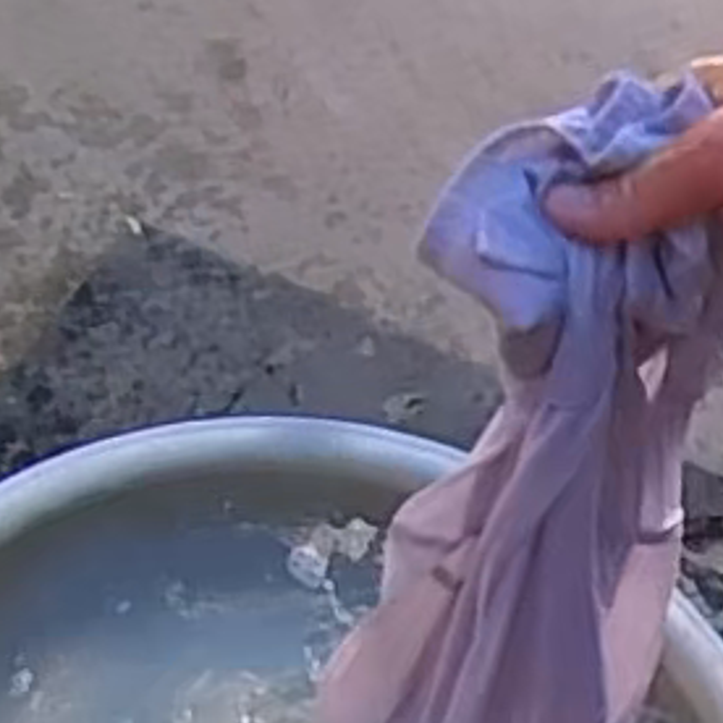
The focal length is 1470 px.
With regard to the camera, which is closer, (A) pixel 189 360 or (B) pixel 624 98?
(B) pixel 624 98

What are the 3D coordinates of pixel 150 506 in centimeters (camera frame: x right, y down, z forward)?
(-15.1, 10.4, 104.3)

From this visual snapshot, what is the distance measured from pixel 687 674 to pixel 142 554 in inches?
15.27

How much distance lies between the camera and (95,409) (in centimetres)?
126.6

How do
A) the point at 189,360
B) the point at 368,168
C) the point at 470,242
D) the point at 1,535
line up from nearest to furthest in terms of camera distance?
the point at 470,242
the point at 1,535
the point at 189,360
the point at 368,168

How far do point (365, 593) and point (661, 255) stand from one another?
2.029 ft

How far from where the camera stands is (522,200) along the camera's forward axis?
0.442 meters

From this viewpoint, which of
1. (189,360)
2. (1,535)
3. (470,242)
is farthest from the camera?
(189,360)

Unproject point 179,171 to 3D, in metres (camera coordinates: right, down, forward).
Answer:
(-0.177, -0.184, 1.445)

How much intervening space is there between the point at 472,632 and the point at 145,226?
36.30 inches

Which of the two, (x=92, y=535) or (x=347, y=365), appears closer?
(x=92, y=535)

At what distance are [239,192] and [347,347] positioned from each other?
21.1 centimetres

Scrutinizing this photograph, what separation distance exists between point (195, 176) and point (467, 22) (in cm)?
37.9

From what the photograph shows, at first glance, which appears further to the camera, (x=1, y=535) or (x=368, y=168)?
(x=368, y=168)

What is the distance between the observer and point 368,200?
1.467 metres

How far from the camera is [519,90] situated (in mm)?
1603

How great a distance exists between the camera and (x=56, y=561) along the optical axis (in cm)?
101.6

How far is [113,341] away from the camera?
1.314 m

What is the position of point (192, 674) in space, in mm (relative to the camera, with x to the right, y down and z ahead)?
(-117, 218, 1007)

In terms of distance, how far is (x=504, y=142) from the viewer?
0.442 meters

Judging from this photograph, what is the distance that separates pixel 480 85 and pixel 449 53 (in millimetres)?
51

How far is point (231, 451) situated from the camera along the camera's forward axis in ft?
3.492

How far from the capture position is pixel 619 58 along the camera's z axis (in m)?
1.696
